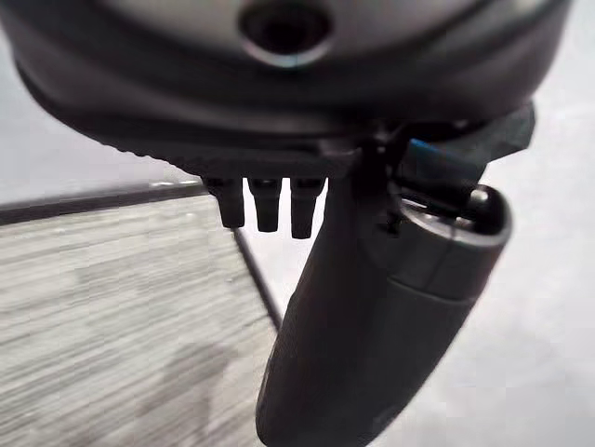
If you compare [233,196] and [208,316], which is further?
[208,316]

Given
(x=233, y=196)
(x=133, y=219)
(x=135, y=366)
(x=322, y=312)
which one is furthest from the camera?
(x=133, y=219)

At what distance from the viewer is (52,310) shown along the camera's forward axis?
0.547 metres

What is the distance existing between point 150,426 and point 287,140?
66.9 cm

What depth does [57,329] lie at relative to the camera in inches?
21.14

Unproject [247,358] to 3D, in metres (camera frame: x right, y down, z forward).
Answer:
(-0.116, 0.296, 0.664)

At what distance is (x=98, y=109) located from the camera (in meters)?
0.048

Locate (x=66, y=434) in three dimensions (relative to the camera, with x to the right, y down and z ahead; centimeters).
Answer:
(-39.3, 34.3, 46.9)

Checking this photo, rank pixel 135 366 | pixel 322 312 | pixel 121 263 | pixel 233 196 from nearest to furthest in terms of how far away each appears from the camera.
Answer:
pixel 322 312 → pixel 233 196 → pixel 135 366 → pixel 121 263

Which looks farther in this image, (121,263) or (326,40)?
(121,263)

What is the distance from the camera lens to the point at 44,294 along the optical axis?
554 mm

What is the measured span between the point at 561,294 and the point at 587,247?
4.9 centimetres

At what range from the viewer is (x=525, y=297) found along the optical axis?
27.5cm

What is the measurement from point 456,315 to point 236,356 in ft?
2.224

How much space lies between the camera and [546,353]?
27.2cm

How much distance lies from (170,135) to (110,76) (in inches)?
0.47

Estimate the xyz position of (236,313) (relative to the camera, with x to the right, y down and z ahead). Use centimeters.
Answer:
(-15.1, 20.1, 70.3)

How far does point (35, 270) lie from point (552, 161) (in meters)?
0.833

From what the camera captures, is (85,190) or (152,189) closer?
(85,190)

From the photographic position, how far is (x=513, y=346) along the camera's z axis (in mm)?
293

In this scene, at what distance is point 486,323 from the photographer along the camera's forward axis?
1.013ft

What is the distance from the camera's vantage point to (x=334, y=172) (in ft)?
0.200

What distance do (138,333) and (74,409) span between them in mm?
153
